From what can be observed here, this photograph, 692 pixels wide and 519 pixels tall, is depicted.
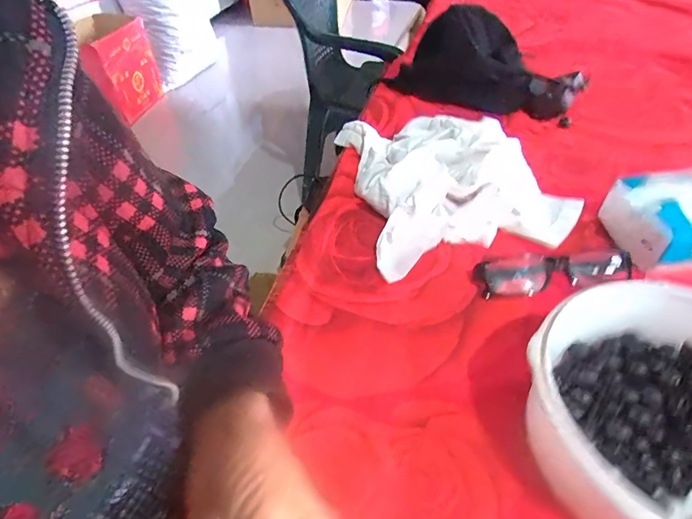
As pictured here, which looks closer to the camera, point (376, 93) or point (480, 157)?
point (480, 157)

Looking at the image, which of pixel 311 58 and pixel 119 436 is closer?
pixel 119 436

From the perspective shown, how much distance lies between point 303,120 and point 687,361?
2.084 meters

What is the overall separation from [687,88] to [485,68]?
11.56 inches

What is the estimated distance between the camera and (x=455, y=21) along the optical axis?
633 mm

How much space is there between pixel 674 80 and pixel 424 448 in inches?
27.54

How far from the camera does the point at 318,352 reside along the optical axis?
1.133ft

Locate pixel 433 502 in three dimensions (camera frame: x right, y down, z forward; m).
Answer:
(0.055, 0.151, 0.264)

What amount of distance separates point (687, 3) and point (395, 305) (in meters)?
1.346

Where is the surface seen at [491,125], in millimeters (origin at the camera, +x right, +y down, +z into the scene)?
(169, -155, 491)

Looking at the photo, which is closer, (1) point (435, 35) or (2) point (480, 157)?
(2) point (480, 157)

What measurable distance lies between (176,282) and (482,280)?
26.0 centimetres

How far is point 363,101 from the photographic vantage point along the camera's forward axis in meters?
1.009

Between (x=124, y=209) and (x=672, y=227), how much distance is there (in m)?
0.428

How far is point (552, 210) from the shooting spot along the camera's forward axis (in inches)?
18.05

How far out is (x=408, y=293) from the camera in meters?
0.391

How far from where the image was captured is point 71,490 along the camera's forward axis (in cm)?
18.0

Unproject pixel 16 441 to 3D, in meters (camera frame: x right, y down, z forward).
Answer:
(-0.126, 0.070, 0.163)

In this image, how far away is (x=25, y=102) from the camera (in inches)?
5.62

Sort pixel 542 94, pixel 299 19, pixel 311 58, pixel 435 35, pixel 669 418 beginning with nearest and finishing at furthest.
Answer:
pixel 669 418 → pixel 542 94 → pixel 435 35 → pixel 299 19 → pixel 311 58

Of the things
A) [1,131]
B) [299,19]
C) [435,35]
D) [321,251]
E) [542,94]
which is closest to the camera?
[1,131]

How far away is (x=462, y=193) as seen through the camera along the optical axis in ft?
1.419

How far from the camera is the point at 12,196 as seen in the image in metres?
0.139
